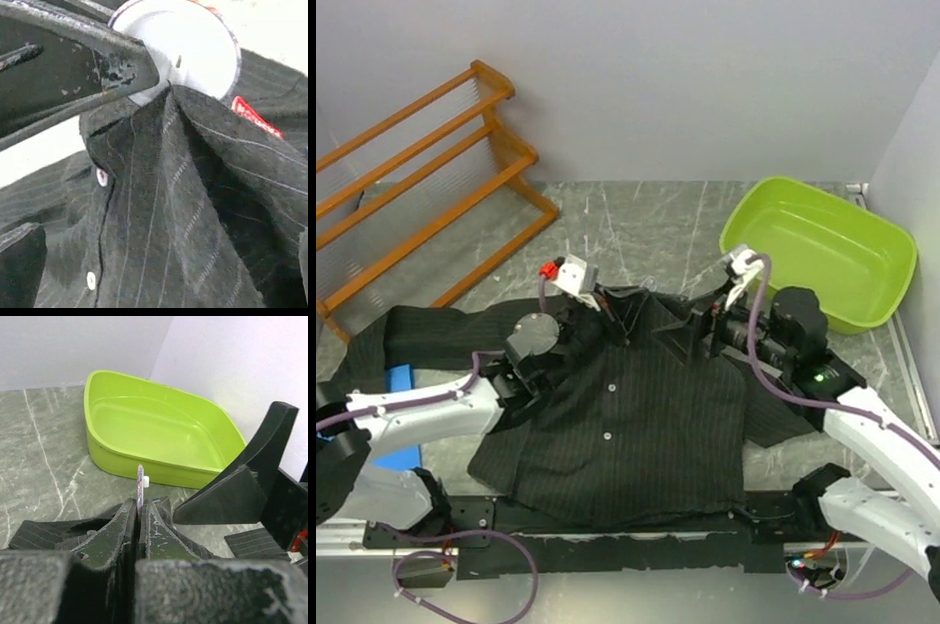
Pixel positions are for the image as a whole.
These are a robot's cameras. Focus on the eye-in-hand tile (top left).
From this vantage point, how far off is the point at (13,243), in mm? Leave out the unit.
126
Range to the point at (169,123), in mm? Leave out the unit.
146
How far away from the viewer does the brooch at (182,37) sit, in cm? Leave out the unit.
13.9
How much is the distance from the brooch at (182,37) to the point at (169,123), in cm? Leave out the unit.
2.6
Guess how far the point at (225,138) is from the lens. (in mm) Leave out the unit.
142
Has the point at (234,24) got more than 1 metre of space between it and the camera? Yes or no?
No
